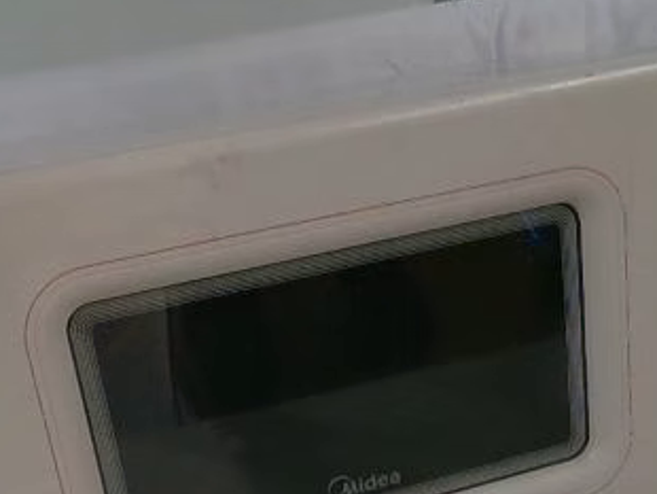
<question>Given the spot at pixel (x=276, y=280) and the spot at pixel (x=9, y=18), return the one farther from the camera.</question>
<answer>spot at pixel (x=9, y=18)</answer>
<question>Judging from the image, how far is the spot at pixel (x=276, y=280) from the spot at pixel (x=374, y=280) in centimeters? Leave out the unit.</question>
<answer>4.3</answer>
<question>What is the distance between the camera and the spot at pixel (x=569, y=393) in centimeters? Leave out the unit.</question>
<answer>39.9</answer>
<question>Is the spot at pixel (x=335, y=433) set back farther from the camera than the spot at pixel (x=187, y=24)? Return a boolean.</question>
<answer>False</answer>
<question>If I'm looking through this camera, how far away is the spot at pixel (x=374, y=280) in centimeters? Leave out the unit.</question>
<answer>35.5</answer>
<question>What is the depth value of the spot at pixel (x=441, y=132) in centimeters? Leave out the unit.</question>
<answer>34.9</answer>
